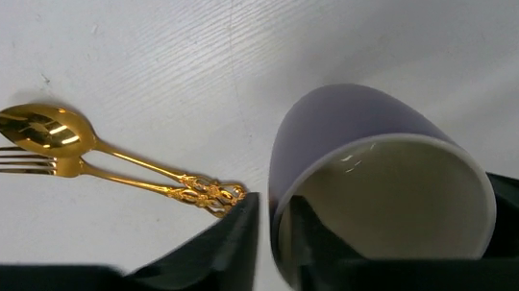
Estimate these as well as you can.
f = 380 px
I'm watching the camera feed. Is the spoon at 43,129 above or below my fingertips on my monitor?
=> above
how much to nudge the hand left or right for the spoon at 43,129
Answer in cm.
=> 18.3 cm to the left
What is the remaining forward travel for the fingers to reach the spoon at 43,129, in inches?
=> 4.5 in
